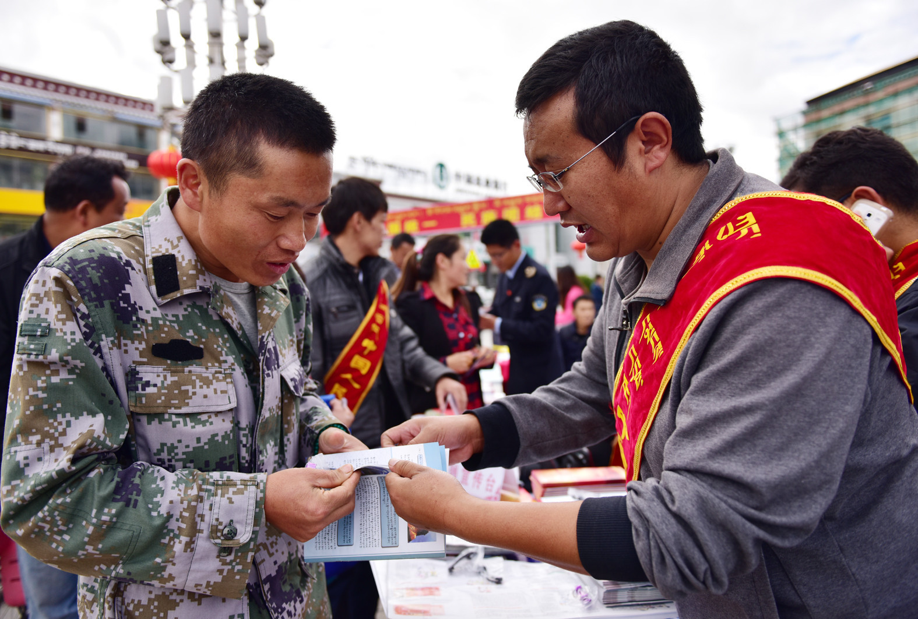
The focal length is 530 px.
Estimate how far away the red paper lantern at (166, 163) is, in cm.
333.0
